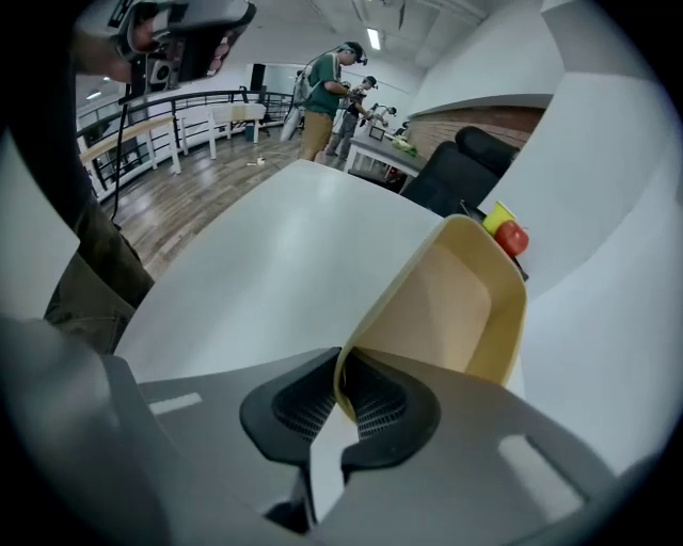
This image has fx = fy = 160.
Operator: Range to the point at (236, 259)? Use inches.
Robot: The camera is 7.1 inches from the point at (236, 259).
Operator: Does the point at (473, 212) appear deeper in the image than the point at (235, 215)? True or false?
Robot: true
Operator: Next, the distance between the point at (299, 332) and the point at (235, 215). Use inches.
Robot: Best guess: 8.1 inches.
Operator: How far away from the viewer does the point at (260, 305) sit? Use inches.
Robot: I'd say 6.4 inches.
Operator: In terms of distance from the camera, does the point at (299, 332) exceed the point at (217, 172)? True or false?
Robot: false
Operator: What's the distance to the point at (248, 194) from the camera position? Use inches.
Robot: It's 10.3 inches away.
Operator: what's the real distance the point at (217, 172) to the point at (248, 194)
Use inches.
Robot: 91.1 inches or so.
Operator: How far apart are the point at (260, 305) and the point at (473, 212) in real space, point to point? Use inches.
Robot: It's about 22.3 inches.
